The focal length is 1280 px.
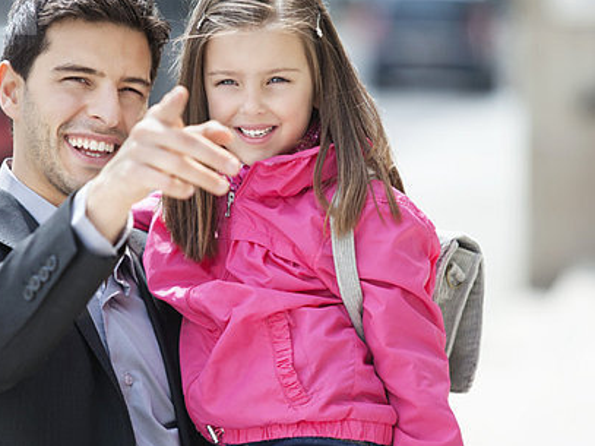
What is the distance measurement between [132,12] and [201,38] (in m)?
0.17

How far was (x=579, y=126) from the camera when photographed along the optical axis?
941 cm

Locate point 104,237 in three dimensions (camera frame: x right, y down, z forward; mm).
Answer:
(-319, 24, 2117)

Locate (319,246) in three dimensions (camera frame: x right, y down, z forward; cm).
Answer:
(5, 5, 272)

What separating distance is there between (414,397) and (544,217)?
7.22 m

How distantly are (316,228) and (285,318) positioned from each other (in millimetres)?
206

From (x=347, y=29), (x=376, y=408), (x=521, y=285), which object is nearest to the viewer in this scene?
(x=376, y=408)

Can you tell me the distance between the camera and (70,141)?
9.30 feet

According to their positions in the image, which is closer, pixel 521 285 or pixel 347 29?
pixel 521 285

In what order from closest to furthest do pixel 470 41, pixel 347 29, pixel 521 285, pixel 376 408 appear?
pixel 376 408 → pixel 521 285 → pixel 470 41 → pixel 347 29

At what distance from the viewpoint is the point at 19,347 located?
6.92 ft

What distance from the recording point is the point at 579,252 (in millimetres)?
9686

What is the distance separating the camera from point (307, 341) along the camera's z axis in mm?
2651

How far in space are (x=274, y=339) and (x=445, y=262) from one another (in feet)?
1.45

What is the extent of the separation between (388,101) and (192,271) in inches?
699

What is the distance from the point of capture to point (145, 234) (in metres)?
3.01

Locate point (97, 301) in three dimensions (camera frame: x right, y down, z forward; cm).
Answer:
(-42, 16, 267)

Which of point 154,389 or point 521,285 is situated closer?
point 154,389

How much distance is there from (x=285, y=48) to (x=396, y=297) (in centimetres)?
64

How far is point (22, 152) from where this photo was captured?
2.89 m

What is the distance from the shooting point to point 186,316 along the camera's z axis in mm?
2746

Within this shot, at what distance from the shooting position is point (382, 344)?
262 centimetres
